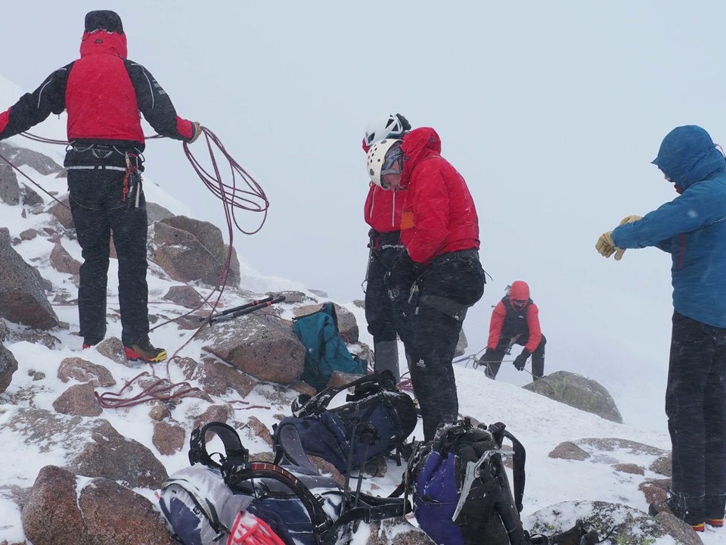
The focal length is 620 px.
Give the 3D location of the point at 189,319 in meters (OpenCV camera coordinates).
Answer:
(-1.83, 0.50, 6.62)

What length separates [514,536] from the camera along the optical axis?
2.77 m

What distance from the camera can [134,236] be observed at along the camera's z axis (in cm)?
539

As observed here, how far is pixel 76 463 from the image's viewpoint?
3.45 meters

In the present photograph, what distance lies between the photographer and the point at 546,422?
701 centimetres

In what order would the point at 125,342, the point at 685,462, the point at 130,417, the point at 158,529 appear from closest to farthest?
the point at 158,529
the point at 685,462
the point at 130,417
the point at 125,342

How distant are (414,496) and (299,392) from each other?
295 centimetres

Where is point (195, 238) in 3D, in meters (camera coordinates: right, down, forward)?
(-2.66, -0.55, 9.97)

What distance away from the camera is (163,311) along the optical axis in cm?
698

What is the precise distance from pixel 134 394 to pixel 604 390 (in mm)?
9195

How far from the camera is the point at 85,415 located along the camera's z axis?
4.46 metres

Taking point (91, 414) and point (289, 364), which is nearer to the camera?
point (91, 414)

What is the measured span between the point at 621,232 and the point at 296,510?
261 cm

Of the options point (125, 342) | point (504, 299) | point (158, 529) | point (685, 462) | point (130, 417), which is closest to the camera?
point (158, 529)

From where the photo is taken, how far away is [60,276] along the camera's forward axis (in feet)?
25.8

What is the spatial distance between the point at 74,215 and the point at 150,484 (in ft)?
8.95

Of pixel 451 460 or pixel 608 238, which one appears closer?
pixel 451 460

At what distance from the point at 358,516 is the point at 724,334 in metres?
2.62

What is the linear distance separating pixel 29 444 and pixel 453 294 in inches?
111

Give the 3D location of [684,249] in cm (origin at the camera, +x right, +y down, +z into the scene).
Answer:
(205, -15, 390)

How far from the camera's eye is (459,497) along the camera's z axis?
2.79m

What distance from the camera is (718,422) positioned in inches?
158

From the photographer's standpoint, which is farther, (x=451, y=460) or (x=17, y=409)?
(x=17, y=409)
